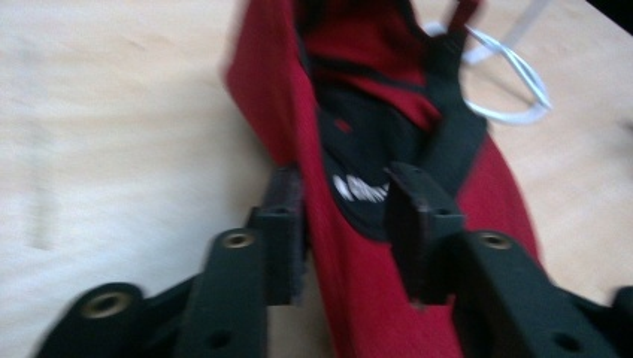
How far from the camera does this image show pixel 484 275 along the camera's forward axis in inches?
2.38

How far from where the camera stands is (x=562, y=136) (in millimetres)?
295

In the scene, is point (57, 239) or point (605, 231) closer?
point (57, 239)

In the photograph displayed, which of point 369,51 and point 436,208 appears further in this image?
point 369,51

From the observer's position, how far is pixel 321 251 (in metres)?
0.09

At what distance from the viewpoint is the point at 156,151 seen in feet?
0.61

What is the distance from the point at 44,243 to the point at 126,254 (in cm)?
3.5

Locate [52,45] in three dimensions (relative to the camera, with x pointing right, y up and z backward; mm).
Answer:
(-172, 87, -210)

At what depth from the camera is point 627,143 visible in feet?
1.03

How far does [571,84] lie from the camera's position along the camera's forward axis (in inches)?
13.93

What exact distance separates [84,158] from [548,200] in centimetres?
31.0

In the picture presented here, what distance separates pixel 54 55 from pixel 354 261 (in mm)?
227

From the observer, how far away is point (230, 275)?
6.0 centimetres

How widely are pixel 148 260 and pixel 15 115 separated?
11.5cm

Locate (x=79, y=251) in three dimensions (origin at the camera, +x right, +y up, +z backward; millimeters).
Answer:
(-110, -33, -149)

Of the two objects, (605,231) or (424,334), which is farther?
(605,231)

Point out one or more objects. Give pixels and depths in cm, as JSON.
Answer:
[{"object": "red fabric", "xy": [351, 284], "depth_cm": 16.9}]

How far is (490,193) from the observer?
0.23 metres
